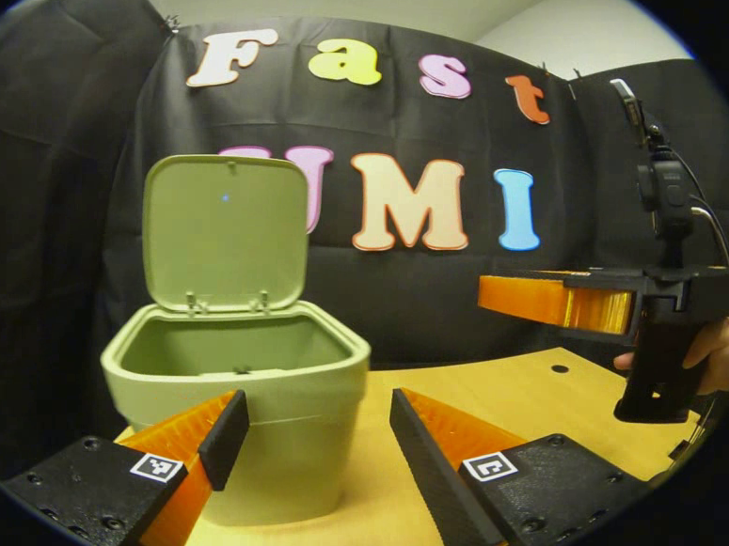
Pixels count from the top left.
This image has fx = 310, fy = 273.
Input: Please compute the straight-line distance between the spot at pixel <232, 163> and the spot at pixel <418, 272>.
1: 425 millimetres
2: 294 millimetres
3: 614 millimetres
4: 203 millimetres
Output: 3
Input: I need to know which is nearer the camera, the spot at pixel <410, 210> or the spot at pixel <143, 381>.
1: the spot at pixel <410, 210>
2: the spot at pixel <143, 381>
Output: 2
Input: Distance of the spot at pixel <224, 212> from the lens?
1: 288 millimetres
2: 140 millimetres
Output: 1
Input: The spot at pixel <359, 246> is how far from the camera?
1: 769 millimetres
2: 2117 millimetres
3: 1275 millimetres
Output: 1
Input: Is the spot at pixel <427, 337> less than 300 millimetres out from the lens?
1: No
2: Yes
Output: 1
